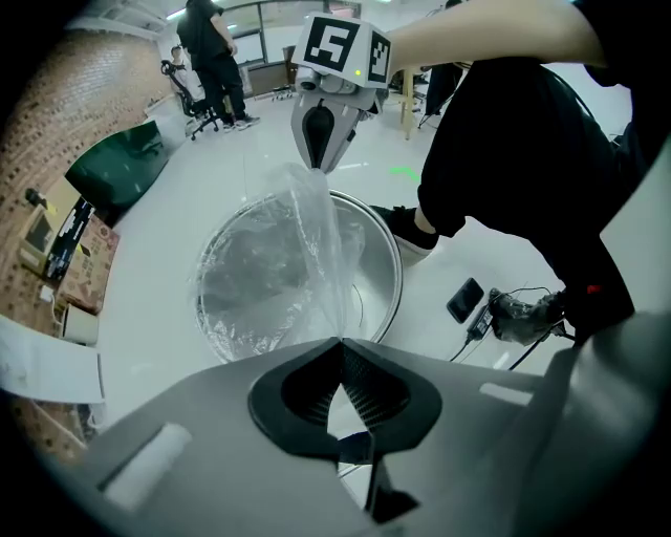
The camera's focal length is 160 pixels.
### From the camera's viewpoint, is the point at column 288, row 137 closer in than the point at column 224, row 134?
Yes

### Looking at this photo, would you say the point at column 463, row 291 is nearer to the camera than the point at column 257, row 173?
Yes

### Depth to the point at column 216, row 224, please. Use mm.
I'd say 569 mm.

